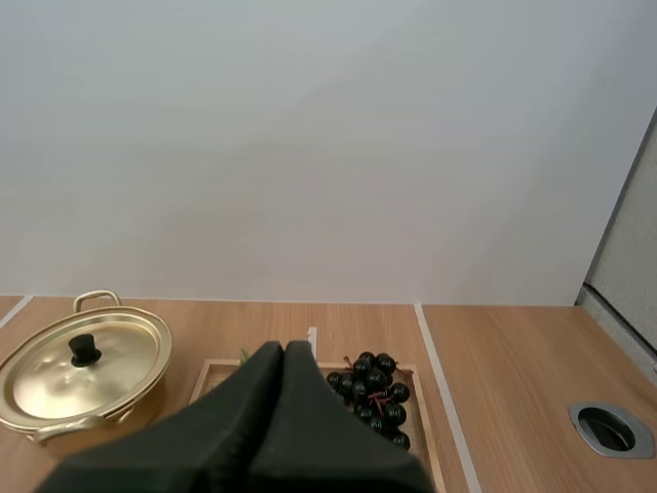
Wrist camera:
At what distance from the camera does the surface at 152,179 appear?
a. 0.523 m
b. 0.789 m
a.
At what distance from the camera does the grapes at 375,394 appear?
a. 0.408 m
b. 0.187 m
a.
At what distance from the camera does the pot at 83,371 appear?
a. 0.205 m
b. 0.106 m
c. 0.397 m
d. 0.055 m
c.
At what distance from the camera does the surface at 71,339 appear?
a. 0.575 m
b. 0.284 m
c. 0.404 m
c.
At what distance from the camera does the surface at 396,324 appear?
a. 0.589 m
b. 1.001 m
a.
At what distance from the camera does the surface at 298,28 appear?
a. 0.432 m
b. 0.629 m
a.
